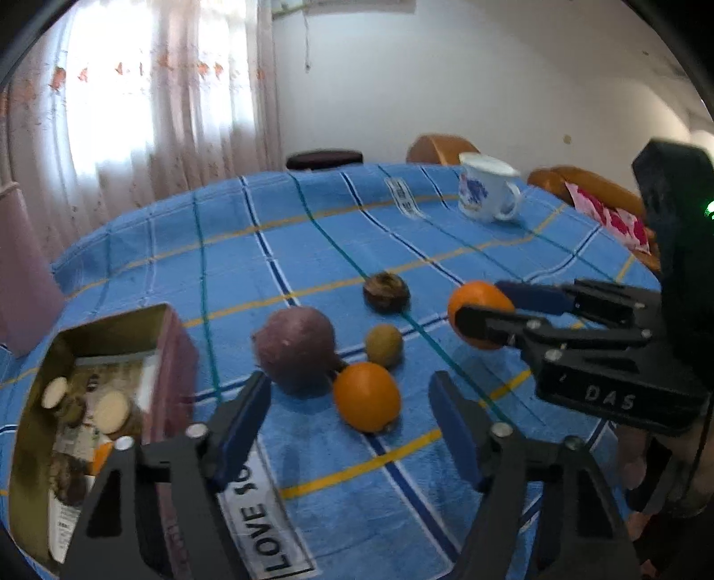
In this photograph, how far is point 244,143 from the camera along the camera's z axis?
1.675 metres

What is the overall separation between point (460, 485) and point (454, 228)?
13.17 inches

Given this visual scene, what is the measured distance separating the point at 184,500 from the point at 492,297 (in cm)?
16.8

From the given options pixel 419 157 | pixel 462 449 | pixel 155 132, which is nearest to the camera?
pixel 462 449

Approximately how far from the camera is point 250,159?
1770 mm

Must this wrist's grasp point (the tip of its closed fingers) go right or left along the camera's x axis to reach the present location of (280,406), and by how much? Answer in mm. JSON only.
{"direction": "left", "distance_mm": 43}

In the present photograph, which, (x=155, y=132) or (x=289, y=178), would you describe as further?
(x=155, y=132)

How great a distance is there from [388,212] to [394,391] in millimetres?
315

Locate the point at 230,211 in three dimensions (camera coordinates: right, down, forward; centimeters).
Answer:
(-16.8, -13.3, 34.2)

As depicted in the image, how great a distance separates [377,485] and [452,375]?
9.1cm

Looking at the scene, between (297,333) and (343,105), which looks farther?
(343,105)

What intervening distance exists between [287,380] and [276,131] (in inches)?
97.38

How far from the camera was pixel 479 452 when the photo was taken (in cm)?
6.3

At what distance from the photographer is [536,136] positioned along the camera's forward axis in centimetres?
182.4

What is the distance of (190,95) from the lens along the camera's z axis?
94.8 centimetres

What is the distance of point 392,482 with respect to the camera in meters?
0.120

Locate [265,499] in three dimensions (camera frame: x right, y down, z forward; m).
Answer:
(-0.043, 0.100, 0.111)

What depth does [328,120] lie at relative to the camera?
2.058 m

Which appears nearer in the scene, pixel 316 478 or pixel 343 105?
pixel 316 478

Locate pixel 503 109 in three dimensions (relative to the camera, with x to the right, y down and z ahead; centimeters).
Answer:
(143.7, -182.0, 174.4)

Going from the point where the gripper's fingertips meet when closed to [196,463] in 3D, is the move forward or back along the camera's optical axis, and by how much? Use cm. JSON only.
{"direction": "back", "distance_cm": 7.4}

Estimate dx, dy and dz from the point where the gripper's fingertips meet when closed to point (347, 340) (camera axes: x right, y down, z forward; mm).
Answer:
(-1, -9, 70)

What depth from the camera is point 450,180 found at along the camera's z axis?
44.8 cm

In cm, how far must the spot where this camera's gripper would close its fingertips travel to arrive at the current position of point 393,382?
2.9

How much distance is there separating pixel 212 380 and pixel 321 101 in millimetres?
2591

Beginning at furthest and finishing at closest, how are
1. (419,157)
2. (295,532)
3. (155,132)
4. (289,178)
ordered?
(419,157), (155,132), (289,178), (295,532)

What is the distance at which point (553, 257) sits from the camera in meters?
0.306
